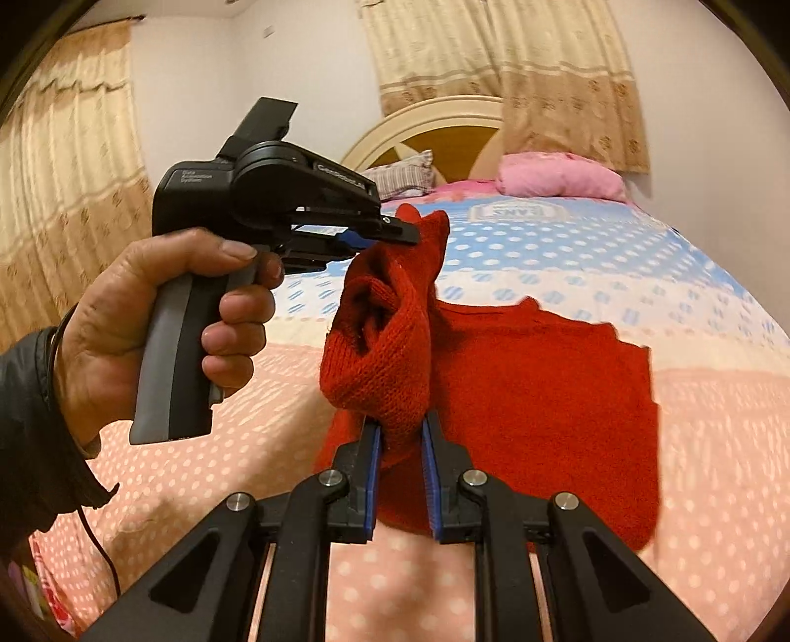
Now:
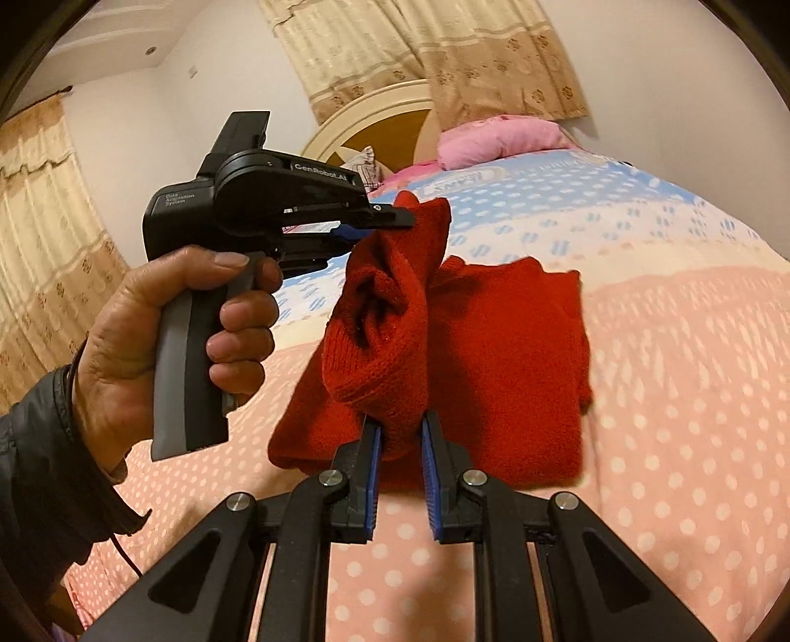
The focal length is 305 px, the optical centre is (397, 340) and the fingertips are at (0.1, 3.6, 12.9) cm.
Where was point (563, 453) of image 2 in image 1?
[633, 524]
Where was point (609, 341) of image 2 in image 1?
[669, 425]
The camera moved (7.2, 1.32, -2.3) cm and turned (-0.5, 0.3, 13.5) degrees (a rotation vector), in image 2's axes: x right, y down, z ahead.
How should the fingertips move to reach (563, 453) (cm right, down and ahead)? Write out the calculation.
Same point in image 1: (633, 524)
Lens distortion: too large to triangulate
Estimated depth ≈ 12.6 cm
Right of the camera ≈ 8.1 cm
Down from the camera ≈ 5.5 cm
From the fingertips = (right, down, depth) - fingertips = (8.1, 5.5, 12.6) - (0.1, 3.6, 12.9) = (8.0, 1.9, -0.3) cm
Between the fingers? no
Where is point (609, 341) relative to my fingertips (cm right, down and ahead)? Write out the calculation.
Same point in image 1: (669, 425)
Lens distortion: too large to triangulate
Estimated depth ≈ 18.4 cm
Right of the camera ≈ 15.4 cm
Down from the camera ≈ 0.1 cm
From the fingertips = (right, down, depth) - fingertips = (15.4, 0.1, 18.4) - (0.1, 3.6, 12.9) = (15.3, -3.5, 5.5) cm
Between the fingers? no
